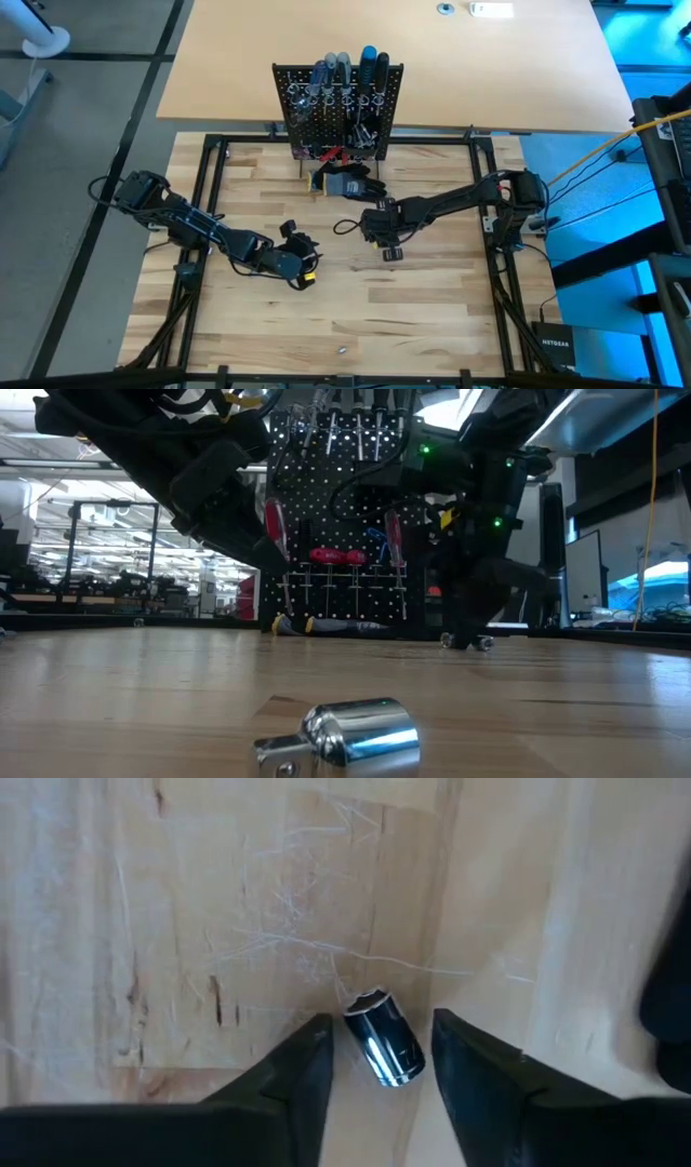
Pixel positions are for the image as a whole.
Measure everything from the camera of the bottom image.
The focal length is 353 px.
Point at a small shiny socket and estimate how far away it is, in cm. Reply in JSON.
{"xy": [385, 1038], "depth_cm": 9.9}
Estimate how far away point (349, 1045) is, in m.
0.113
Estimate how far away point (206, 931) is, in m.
0.100
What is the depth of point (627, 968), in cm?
13.0
